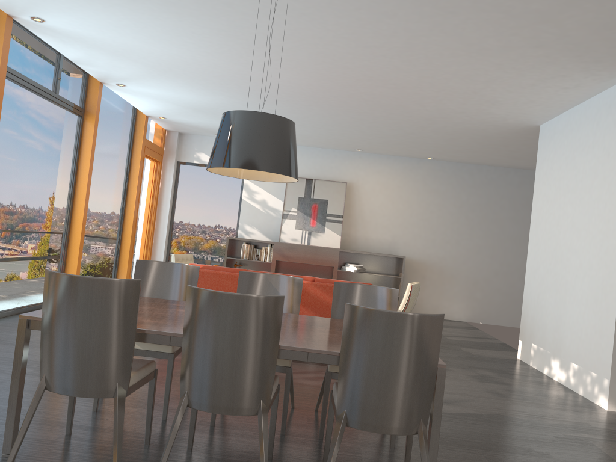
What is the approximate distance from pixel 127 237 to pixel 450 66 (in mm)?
6360

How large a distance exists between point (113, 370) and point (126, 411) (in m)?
1.12

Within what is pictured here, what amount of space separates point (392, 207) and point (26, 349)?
8.65 metres

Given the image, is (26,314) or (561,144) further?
(561,144)

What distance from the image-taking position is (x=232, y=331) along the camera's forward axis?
8.03 ft

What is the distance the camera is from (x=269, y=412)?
378 centimetres

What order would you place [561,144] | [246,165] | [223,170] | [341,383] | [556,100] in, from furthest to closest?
[561,144] > [556,100] > [223,170] > [246,165] > [341,383]

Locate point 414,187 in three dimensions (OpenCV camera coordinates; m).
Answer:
(2.15, -0.78, 10.72)

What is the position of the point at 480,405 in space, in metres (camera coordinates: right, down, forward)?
(1.48, 1.54, 4.58)

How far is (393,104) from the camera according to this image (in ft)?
22.9

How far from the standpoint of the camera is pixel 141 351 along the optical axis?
345 cm

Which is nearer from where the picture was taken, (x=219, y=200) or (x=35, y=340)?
(x=35, y=340)

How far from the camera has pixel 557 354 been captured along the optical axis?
5.98 metres

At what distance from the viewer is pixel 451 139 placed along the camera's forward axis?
8660 millimetres

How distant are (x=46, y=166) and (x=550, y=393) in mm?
6342

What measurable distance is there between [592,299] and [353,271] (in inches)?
198

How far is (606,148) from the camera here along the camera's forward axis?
5409 millimetres

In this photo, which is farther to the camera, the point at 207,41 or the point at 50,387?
the point at 207,41

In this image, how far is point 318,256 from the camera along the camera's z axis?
10044 mm

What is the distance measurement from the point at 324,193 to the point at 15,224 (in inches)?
229

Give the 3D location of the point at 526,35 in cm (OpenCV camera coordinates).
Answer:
(182, -159, 446)

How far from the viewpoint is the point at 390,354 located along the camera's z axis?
7.97 feet

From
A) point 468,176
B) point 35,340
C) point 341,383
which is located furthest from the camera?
point 468,176
